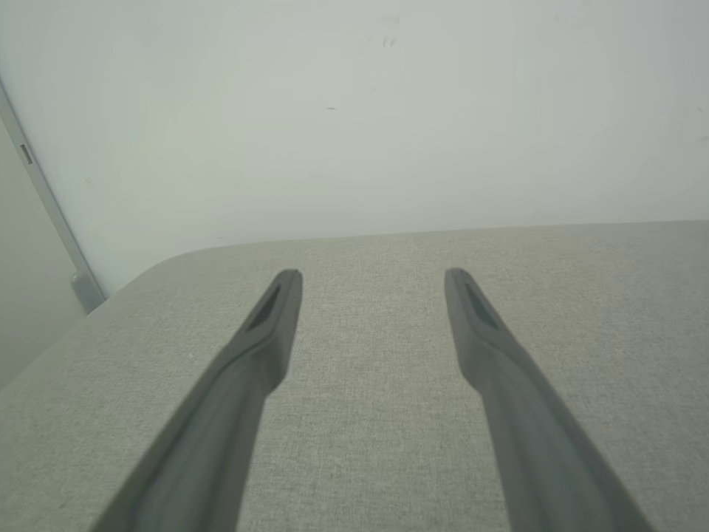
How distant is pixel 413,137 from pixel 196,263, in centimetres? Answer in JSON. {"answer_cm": 41.2}
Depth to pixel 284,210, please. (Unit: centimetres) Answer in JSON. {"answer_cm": 73.9}
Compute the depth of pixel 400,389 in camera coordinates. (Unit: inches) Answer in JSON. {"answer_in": 10.3}
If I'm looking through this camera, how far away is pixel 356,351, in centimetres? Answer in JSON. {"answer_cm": 30.2}
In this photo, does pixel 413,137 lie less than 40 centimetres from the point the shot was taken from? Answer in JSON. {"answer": false}
